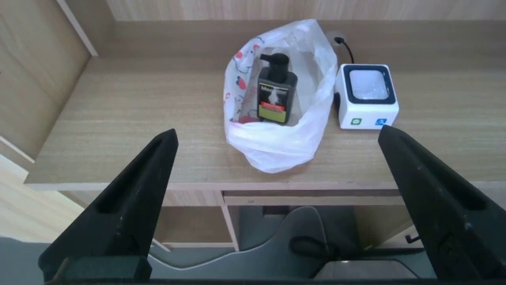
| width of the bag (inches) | 8 |
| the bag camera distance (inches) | 15 |
